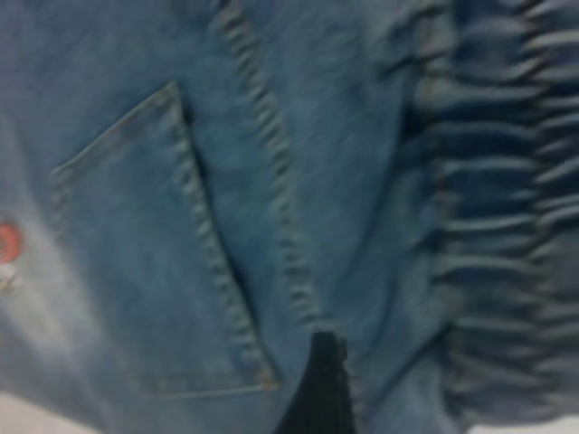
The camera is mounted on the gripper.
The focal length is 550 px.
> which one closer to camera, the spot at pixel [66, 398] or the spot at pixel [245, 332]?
The spot at pixel [245, 332].
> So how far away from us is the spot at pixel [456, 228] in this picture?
14.2 centimetres.
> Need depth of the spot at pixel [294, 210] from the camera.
17.2 centimetres.
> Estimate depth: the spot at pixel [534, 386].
14.0 centimetres.
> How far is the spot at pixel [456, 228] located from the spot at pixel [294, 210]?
5.1 centimetres.
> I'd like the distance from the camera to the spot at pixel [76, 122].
24.6 centimetres.
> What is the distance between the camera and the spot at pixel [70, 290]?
30.5 centimetres.
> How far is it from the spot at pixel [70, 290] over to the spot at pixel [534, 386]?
24.5 centimetres.
